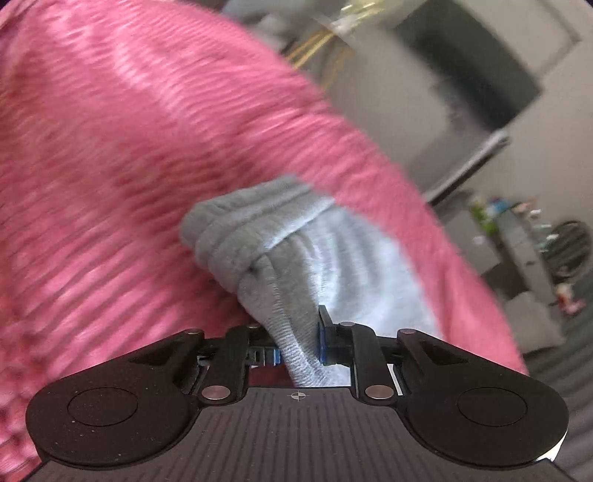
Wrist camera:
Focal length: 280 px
Question: Is it more than 16 cm from the camera to the spot at (224,101)?
Answer: yes

Question: Give me the depth of the spot at (102,97). Answer in a sentence.
Answer: The image puts the spot at (102,97) at a depth of 19.7 cm.

Question: what's the gap in depth from the spot at (156,233) to the spot at (466,297)
Answer in a sentence.
Answer: The spot at (466,297) sits deeper in the scene than the spot at (156,233), by 33.1 cm.

